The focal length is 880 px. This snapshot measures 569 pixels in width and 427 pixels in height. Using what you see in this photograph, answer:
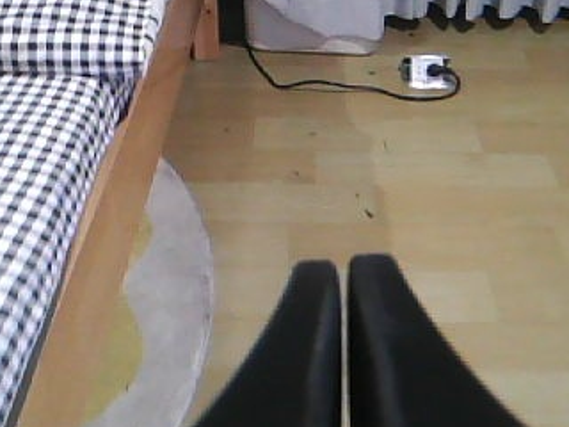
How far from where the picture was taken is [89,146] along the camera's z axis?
3.382ft

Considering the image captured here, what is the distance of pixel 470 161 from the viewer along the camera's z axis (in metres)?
1.828

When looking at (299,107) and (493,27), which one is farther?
(493,27)

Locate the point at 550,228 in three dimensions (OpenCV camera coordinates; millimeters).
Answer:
(500, 29, 1651)

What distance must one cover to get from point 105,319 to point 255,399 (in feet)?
3.358

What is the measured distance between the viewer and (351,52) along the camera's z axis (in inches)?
86.26

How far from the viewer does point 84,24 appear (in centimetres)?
109.2

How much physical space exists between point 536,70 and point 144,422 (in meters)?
1.353

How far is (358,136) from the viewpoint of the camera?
6.236 feet

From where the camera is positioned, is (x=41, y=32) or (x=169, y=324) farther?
(x=169, y=324)

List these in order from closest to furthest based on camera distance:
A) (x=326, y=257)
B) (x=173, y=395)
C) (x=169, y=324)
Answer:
(x=173, y=395), (x=169, y=324), (x=326, y=257)

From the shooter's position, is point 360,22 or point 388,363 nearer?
point 388,363

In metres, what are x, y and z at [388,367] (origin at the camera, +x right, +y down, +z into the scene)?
(0.011, 0.015, 0.091)

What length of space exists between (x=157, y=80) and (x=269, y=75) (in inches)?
30.09

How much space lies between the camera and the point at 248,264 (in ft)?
5.133

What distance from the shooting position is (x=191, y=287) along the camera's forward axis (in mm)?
1502

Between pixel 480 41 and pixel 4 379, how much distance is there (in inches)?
70.44

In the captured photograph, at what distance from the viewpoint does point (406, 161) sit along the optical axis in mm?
1825

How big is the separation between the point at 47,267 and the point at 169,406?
19.19 inches

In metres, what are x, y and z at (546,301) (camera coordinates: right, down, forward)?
(0.441, 0.147, 1.494)

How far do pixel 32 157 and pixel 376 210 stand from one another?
0.860 m

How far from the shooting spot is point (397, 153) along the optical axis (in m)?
1.843

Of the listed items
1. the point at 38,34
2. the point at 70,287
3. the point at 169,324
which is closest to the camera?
the point at 70,287
